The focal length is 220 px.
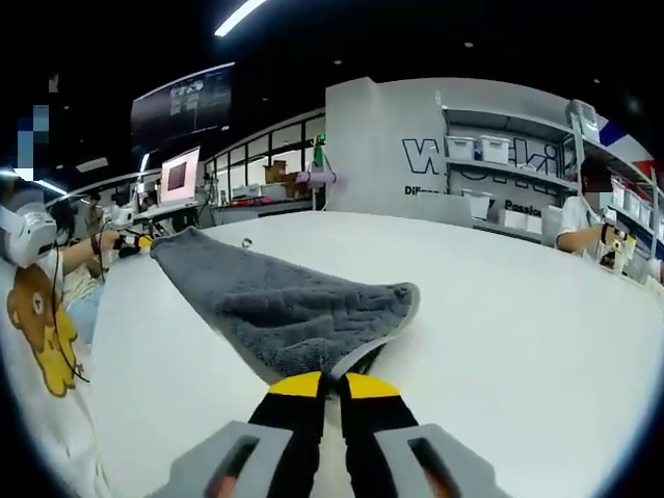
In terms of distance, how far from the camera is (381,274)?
1.097ft

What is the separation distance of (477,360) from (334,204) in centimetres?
290.6

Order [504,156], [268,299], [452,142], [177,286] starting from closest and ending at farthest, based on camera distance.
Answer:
[268,299] < [177,286] < [504,156] < [452,142]

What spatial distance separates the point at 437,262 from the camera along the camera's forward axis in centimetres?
39.5

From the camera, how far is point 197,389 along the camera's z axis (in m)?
0.114

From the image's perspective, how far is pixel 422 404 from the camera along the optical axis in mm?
109

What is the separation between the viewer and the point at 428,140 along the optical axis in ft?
7.277

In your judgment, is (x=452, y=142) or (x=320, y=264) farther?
(x=452, y=142)

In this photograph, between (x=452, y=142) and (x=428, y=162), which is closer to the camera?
(x=452, y=142)

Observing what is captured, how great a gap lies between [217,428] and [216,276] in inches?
8.75

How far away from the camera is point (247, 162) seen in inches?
182.29

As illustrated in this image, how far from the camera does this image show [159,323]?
0.185m

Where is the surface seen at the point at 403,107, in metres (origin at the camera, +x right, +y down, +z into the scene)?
(0.892, -1.815, 2.260)

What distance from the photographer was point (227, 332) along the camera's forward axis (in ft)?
0.594

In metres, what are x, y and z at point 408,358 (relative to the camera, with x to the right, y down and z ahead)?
(0.063, 0.089, 0.156)

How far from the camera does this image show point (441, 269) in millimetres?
358

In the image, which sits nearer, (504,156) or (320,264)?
(320,264)

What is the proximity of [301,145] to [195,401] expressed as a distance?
419.7cm

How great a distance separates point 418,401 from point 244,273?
10.14 inches

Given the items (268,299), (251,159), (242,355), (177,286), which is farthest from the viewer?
(251,159)

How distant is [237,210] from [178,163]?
1763 millimetres

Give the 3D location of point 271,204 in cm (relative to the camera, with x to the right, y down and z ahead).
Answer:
(-70.8, -53.3, 248.9)

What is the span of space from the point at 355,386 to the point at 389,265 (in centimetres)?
30.7
